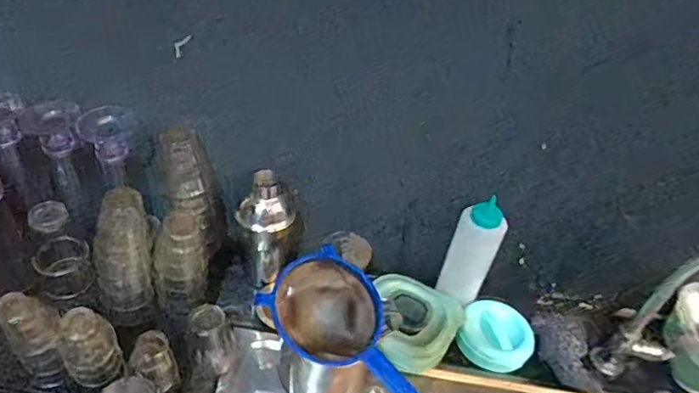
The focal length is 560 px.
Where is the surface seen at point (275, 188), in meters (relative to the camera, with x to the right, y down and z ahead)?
(-0.101, -0.010, 0.745)

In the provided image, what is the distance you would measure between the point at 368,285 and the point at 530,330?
0.28 meters

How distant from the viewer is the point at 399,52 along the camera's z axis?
724 mm

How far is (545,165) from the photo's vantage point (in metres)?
0.74

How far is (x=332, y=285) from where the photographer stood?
69.7 cm

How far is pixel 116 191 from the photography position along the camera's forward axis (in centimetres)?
65.8

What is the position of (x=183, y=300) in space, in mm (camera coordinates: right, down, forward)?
(-239, 150, 777)

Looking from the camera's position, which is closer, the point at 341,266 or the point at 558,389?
the point at 341,266

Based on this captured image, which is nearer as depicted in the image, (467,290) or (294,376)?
(294,376)

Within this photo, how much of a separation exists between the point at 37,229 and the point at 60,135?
0.434 feet

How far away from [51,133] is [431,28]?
519mm

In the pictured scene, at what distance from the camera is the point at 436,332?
79.4cm

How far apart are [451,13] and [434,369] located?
46.1cm

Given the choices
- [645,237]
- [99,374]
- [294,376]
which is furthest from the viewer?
[645,237]

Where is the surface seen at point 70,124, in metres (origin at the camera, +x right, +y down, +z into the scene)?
(-0.381, -0.099, 0.719)

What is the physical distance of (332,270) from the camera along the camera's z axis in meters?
0.69

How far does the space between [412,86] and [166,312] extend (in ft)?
1.52

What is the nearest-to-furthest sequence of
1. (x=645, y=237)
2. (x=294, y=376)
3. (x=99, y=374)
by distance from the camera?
(x=99, y=374) → (x=294, y=376) → (x=645, y=237)

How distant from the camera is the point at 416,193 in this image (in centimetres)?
82.2

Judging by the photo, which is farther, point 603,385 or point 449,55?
point 603,385

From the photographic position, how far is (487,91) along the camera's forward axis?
0.70 metres

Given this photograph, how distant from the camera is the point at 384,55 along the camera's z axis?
0.73 metres

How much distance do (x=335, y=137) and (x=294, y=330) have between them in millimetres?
277
